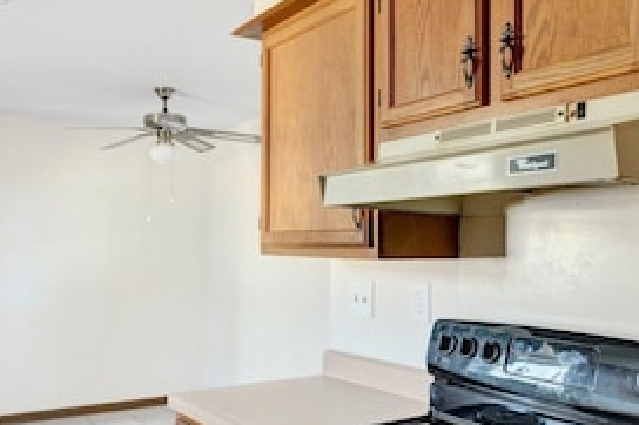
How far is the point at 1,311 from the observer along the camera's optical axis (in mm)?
4944

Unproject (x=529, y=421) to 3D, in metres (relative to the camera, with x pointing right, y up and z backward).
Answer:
(0.47, -0.48, -1.52)

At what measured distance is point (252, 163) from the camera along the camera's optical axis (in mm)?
5201

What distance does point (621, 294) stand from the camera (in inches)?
58.9

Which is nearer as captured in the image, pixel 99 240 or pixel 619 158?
pixel 619 158

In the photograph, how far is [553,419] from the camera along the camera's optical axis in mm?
1479

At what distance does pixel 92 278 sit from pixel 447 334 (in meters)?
4.13

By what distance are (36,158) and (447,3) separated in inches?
168

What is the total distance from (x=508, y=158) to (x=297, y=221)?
0.95 meters

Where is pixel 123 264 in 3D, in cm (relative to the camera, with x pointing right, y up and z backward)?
(-158, -43, -545)

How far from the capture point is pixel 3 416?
489 centimetres

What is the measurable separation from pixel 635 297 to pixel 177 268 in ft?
15.1

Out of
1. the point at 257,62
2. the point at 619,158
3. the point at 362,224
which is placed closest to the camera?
the point at 619,158

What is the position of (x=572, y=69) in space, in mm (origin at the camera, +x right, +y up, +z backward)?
(463, 258, -1295)

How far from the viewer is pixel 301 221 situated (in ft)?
6.67

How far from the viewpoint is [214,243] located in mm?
5678

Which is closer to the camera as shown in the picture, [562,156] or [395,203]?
[562,156]

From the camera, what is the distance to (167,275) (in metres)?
5.64

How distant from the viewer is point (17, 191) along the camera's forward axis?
5.04 meters

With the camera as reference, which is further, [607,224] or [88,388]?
[88,388]

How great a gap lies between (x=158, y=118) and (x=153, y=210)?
65.3 inches

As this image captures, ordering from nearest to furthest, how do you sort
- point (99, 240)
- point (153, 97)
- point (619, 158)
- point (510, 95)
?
point (619, 158), point (510, 95), point (153, 97), point (99, 240)

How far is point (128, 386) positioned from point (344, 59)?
430cm
